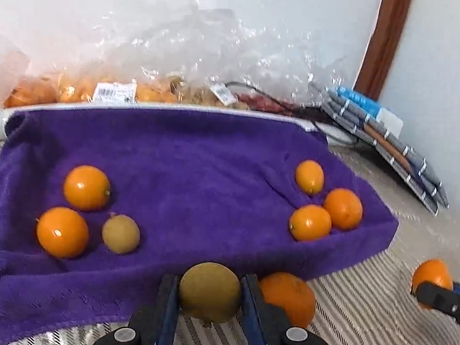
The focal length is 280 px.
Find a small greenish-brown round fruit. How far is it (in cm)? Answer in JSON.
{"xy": [119, 233], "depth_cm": 16.4}
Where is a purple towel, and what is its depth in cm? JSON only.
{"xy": [207, 185], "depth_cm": 25.2}
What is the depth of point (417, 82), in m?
0.494
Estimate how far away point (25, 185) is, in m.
0.167
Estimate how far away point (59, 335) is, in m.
0.126
